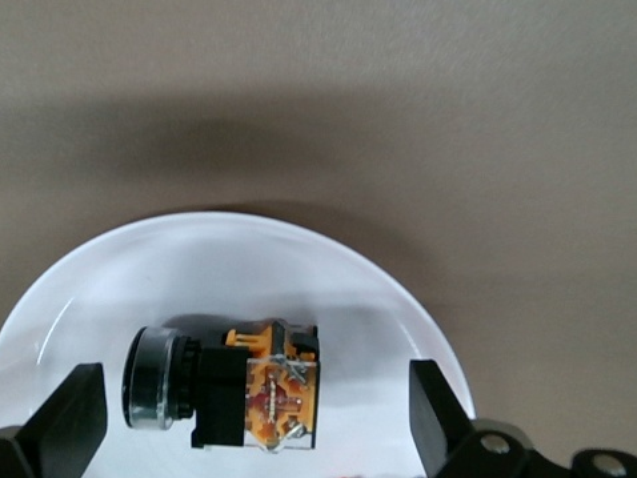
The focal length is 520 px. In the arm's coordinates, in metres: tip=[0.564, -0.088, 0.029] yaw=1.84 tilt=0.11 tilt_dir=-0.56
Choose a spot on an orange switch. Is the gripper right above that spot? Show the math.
Orange switch: at (223, 388)
Spot straight below the gripper: (267, 325)
Offset right in the image ~ -0.013 m
Offset up in the image ~ -0.014 m
Image right, in the arm's axes = (cos(yaw), sin(yaw)) = (cos(1.84), sin(1.84)) = (-0.266, 0.964)
Image up, in the arm's axes = (-sin(yaw), cos(yaw)) = (-0.964, -0.266)
Move = offset right * image right + offset up * image up = -0.013 * (-0.266, 0.964) + (-0.014) * (-0.964, -0.266) = (0.017, -0.009) m
New position = tip + move = (0.564, -0.088) + (0.017, -0.009) = (0.581, -0.097) m
Distance to move = sqrt(0.017**2 + (-0.009)**2) = 0.019 m
Lined up (within 0.02 m)? 0.019 < 0.02, so yes
